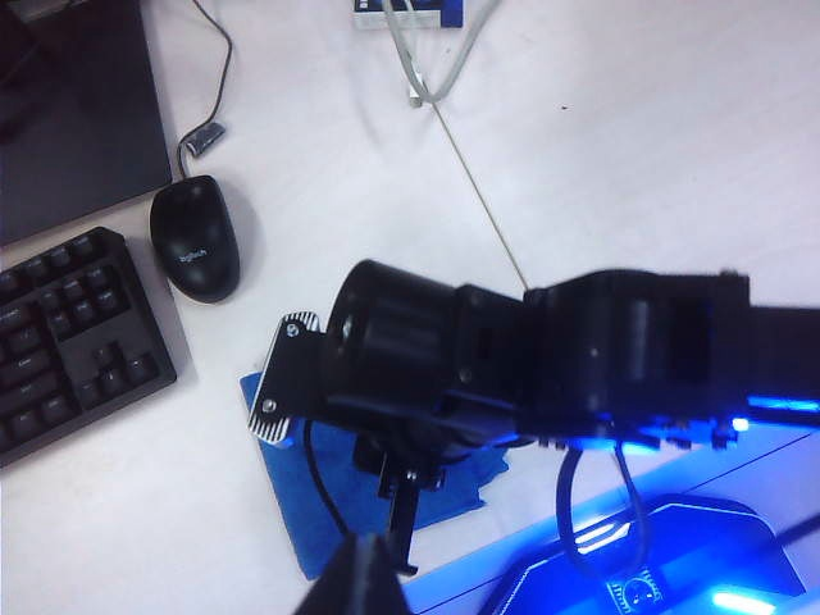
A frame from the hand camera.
<question>How far is the fingertip position from the keyboard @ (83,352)? Round it. Reply in plain English.</question>
<answer>Distance from the fingertips to the keyboard: 43 cm.</answer>
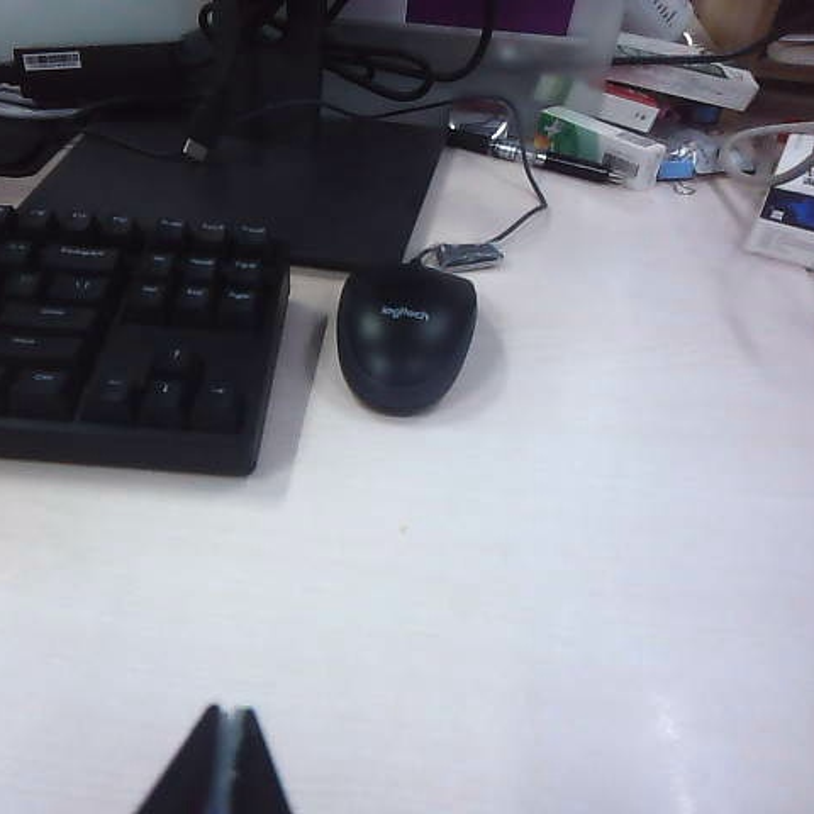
<question>How far is the fingertip position from the keyboard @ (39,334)? Round it. Reply in plain English.</question>
<answer>Distance from the fingertips to the keyboard: 25 cm.</answer>
